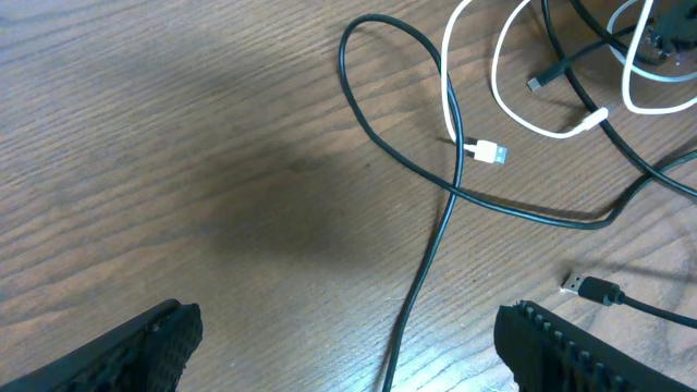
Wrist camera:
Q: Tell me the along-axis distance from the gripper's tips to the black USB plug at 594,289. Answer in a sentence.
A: The approach-axis offset between the TCP and the black USB plug at 594,289 is 0.098 meters.
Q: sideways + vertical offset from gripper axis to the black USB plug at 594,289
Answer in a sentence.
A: The sideways and vertical offset from the gripper's axis to the black USB plug at 594,289 is 0.150 meters to the right and 0.073 meters down.
